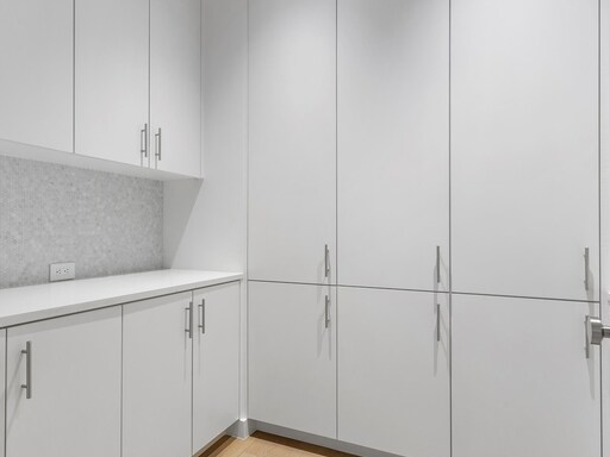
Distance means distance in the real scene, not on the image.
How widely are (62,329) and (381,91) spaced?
1737mm

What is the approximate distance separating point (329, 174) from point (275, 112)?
488 mm

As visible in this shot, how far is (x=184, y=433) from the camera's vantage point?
5.76 ft

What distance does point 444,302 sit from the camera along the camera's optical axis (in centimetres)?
185

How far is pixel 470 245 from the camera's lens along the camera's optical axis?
1809 millimetres

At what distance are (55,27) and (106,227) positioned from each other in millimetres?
1018

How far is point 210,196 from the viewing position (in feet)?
7.63

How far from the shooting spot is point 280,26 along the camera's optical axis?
2.19 meters

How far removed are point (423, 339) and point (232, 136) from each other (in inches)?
60.0

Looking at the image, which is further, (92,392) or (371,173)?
(371,173)

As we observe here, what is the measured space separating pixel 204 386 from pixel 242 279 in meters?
0.61

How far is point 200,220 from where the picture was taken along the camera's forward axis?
7.72ft

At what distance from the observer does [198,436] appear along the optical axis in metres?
1.85

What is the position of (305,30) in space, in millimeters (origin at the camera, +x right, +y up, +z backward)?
(-2, 1088, -2132)

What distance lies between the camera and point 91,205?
200 centimetres

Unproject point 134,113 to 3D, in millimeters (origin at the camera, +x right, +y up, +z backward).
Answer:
(-828, 555, -1824)

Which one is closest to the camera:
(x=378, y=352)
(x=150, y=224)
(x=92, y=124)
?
(x=92, y=124)

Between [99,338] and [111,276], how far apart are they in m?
0.80

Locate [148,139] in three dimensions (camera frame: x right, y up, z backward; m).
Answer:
(-0.79, 0.45, -1.91)

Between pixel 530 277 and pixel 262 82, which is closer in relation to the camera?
pixel 530 277

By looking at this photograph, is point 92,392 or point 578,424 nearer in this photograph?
point 92,392

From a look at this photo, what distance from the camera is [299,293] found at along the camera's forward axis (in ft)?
6.96

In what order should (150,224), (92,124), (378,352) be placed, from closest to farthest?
(92,124), (378,352), (150,224)
